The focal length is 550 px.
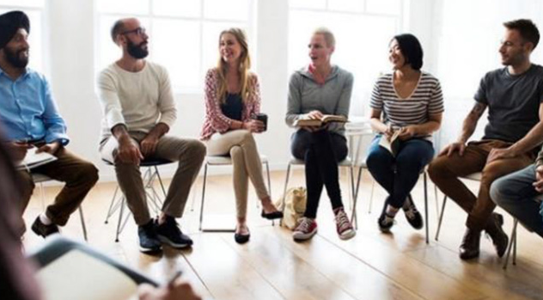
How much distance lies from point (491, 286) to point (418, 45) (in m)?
1.47

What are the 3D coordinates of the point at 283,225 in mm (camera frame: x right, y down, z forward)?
(78, 470, 3426)

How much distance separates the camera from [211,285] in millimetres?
2481

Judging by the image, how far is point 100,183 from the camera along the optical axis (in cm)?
474

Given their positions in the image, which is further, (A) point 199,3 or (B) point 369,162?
(A) point 199,3

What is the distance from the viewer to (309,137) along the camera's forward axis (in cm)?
324

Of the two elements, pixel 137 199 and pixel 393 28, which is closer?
pixel 137 199

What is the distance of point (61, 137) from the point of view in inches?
116

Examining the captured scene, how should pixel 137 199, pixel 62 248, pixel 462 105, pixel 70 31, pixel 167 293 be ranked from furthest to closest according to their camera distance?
pixel 462 105 > pixel 70 31 > pixel 137 199 > pixel 62 248 > pixel 167 293

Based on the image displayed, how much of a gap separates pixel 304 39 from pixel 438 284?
3548 mm

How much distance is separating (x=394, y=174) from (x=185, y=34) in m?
2.72

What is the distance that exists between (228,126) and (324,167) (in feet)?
2.02

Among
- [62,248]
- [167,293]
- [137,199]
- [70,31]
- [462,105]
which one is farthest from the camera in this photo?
[462,105]

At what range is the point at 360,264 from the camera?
2.76 metres

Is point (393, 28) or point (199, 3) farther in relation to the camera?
point (393, 28)

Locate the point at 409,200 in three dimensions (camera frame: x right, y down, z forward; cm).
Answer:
(85, 31, 336)

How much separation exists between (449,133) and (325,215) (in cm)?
235

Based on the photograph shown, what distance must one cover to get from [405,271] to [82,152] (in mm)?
3028

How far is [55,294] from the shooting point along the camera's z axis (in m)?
1.07

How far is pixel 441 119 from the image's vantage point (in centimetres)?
325

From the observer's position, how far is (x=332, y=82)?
3.45m

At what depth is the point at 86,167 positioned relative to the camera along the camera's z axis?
2812 millimetres

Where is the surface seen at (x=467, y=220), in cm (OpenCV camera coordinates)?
(103, 37, 286)
